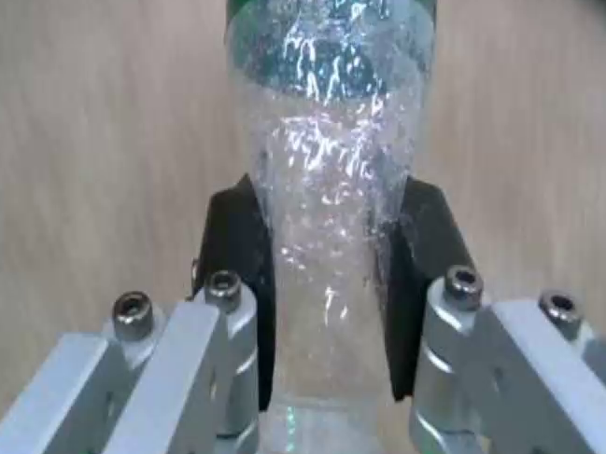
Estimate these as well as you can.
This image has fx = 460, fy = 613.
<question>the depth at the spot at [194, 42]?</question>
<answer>The spot at [194, 42] is at a depth of 417 millimetres.</answer>
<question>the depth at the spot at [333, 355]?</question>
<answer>The spot at [333, 355] is at a depth of 109 millimetres.</answer>
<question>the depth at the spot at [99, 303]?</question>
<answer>The spot at [99, 303] is at a depth of 296 millimetres.</answer>
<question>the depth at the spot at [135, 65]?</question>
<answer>The spot at [135, 65] is at a depth of 387 millimetres.</answer>
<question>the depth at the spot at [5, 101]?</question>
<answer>The spot at [5, 101] is at a depth of 340 millimetres.</answer>
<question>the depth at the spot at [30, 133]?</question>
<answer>The spot at [30, 133] is at a depth of 334 millimetres.</answer>
